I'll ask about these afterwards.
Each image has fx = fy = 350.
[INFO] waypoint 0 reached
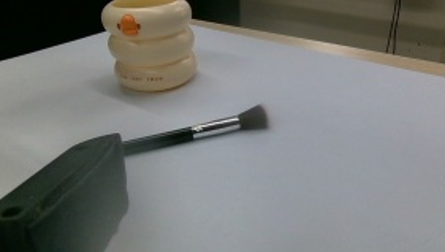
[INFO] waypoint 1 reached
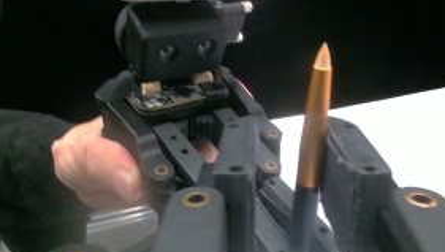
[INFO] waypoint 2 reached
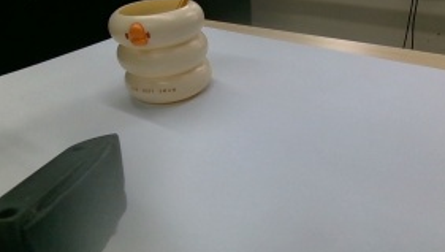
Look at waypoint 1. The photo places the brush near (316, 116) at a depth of 8.5 cm.
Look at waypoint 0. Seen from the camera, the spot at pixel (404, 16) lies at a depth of 136.3 cm.
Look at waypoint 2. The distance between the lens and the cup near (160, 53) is 36.1 cm.
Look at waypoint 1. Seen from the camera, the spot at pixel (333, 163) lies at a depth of 8.3 cm.
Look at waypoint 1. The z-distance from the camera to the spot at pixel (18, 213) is 27.2 cm.
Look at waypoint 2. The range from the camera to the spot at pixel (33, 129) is 38.9 cm.
